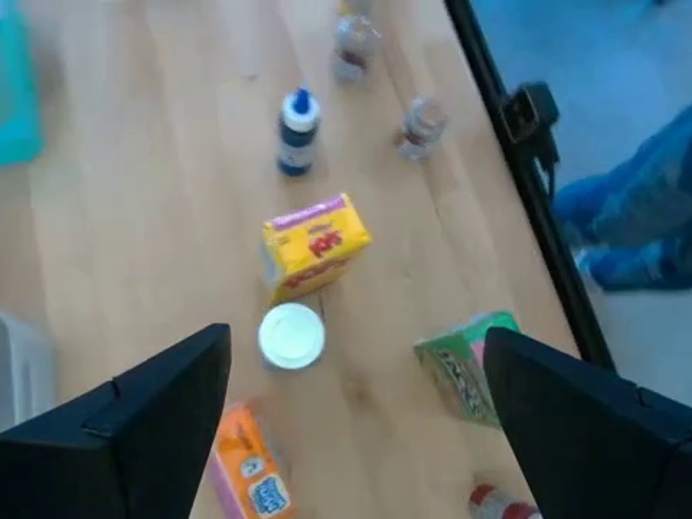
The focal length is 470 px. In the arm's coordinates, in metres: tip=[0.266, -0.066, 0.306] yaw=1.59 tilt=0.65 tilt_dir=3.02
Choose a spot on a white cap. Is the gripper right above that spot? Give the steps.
White cap: at (290, 335)
Going straight down, the gripper lands at: (289, 390)
Error right in the image: about -0.004 m
Error up in the image: about 0.033 m
Image right, in the arm's axes = (cos(yaw), sin(yaw)) = (cos(1.59), sin(1.59)) = (-0.019, 1.000)
Image up, in the arm's axes = (-sin(yaw), cos(yaw)) = (-1.000, -0.019)
Move = error right * image right + error up * image up = -0.004 * (-0.019, 1.000) + 0.033 * (-1.000, -0.019) = (-0.033, -0.005) m
New position = tip + move = (0.266, -0.066) + (-0.033, -0.005) = (0.233, -0.071) m
Distance to move = sqrt((-0.033)^2 + (-0.005)^2) = 0.033 m
Lined up (within 0.02 m)? 0.033 >= 0.02, so no
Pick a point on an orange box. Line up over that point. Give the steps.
Orange box: at (251, 476)
Going straight down, the gripper lands at: (289, 390)
Error right in the image: about -0.028 m
Error up in the image: about -0.053 m
Image right, in the arm's axes = (cos(yaw), sin(yaw)) = (cos(1.59), sin(1.59)) = (-0.019, 1.000)
Image up, in the arm's axes = (-sin(yaw), cos(yaw)) = (-1.000, -0.019)
Move = error right * image right + error up * image up = -0.028 * (-0.019, 1.000) + (-0.053) * (-1.000, -0.019) = (0.054, -0.027) m
New position = tip + move = (0.266, -0.066) + (0.054, -0.027) = (0.320, -0.093) m
Distance to move = sqrt(0.054^2 + (-0.027)^2) = 0.060 m
Lined up before moving (within 0.02 m)? 0.060 >= 0.02, so no
